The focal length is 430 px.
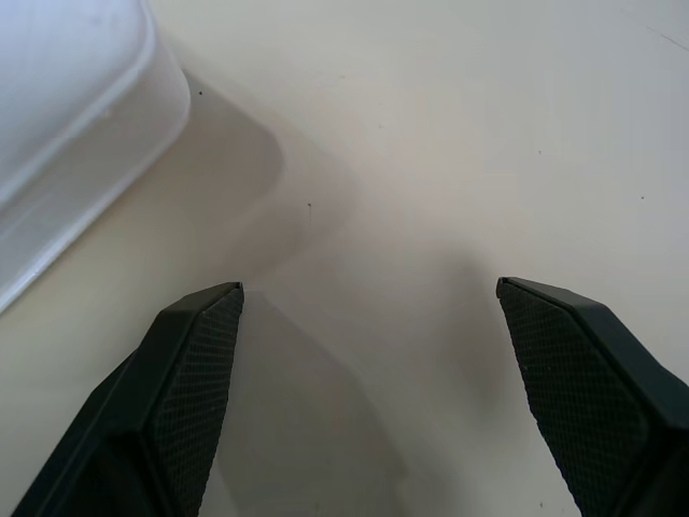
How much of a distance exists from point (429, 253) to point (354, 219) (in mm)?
23

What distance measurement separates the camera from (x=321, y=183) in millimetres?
126

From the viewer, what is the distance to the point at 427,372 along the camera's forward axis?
0.343ft

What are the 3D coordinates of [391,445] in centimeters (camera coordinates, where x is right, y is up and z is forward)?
(1.2, -4.3, 9.8)

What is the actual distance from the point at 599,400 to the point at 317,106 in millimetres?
113

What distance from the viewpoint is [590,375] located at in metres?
0.066

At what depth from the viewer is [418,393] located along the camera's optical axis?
10.3cm

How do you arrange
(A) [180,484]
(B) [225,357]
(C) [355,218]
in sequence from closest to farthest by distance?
(A) [180,484] < (B) [225,357] < (C) [355,218]

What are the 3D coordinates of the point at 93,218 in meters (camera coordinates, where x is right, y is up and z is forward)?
(-0.059, 0.010, 0.101)

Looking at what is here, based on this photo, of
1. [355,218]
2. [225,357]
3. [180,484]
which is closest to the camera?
[180,484]

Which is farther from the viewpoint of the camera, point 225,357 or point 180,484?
point 225,357

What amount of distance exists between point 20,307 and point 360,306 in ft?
0.259

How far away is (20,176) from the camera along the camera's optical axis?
79mm

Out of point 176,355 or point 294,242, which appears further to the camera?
point 294,242

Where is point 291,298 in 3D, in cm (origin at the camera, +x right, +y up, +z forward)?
(-1.2, -1.0, 10.9)

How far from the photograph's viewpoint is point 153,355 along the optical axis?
0.209 ft

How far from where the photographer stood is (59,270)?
0.319 feet

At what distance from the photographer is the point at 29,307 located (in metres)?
0.095

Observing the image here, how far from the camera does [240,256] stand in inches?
4.38

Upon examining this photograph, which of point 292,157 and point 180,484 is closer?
point 180,484

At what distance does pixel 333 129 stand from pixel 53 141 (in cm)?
7.9

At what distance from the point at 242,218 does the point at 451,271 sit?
6.0cm
